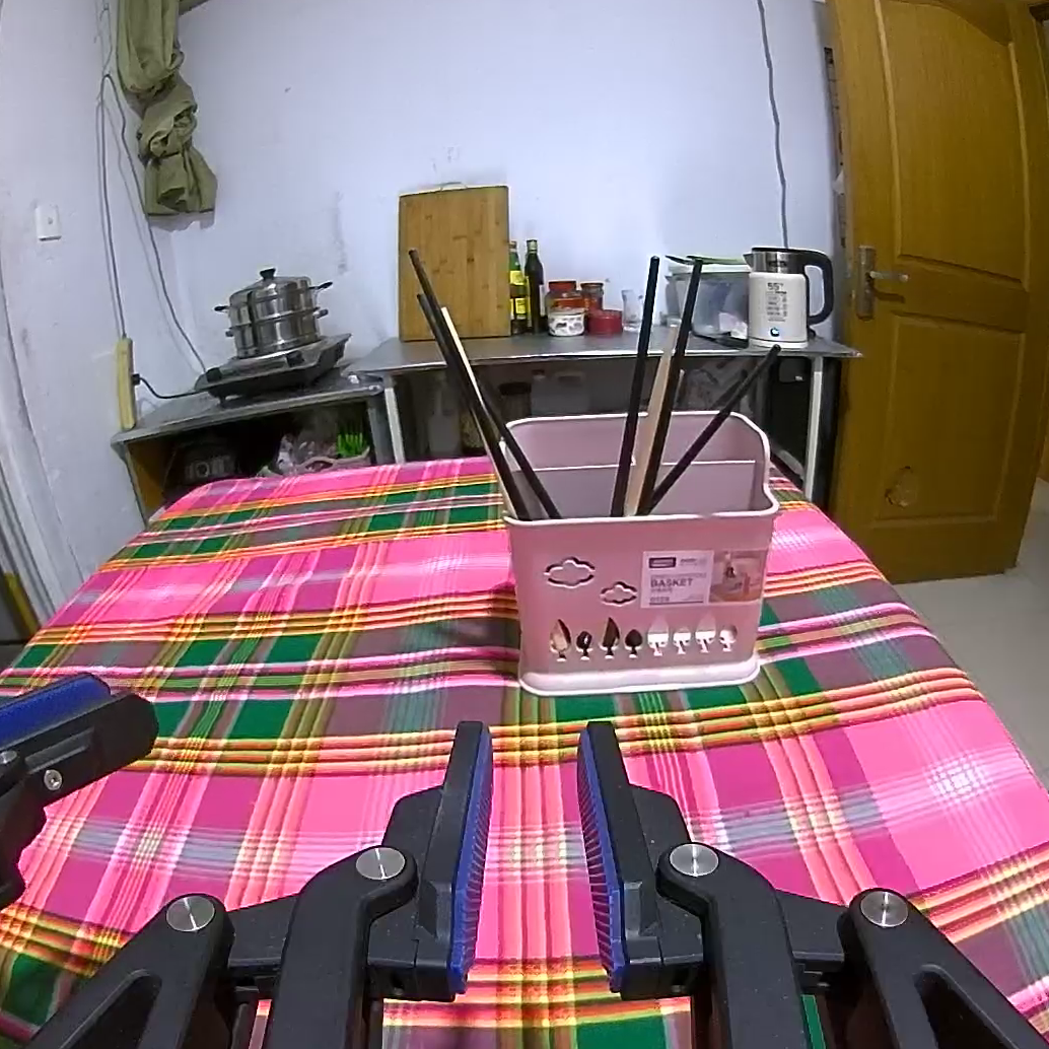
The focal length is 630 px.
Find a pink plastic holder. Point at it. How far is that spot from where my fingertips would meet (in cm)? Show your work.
Where the fingertips would meet: pixel (534, 760), depth ≈ 12.9 cm
Pink plastic holder: pixel (636, 604), depth ≈ 33.6 cm
Ahead = object depth - fingertip depth = 33.6 - 12.9 = 20.7 cm
Right of the fingertips ≈ 5.7 cm
Down from the fingertips ≈ -2.8 cm
Straight-line distance = √(ahead² + right² + down²) = √(20.7² + 5.7² + (-2.8)²) = 21.7 cm
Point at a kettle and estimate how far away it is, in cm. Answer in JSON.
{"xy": [777, 283], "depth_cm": 119.2}
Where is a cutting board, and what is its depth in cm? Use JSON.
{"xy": [457, 228], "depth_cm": 149.3}
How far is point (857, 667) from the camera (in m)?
0.35
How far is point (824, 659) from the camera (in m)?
0.36
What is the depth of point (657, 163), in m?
1.43
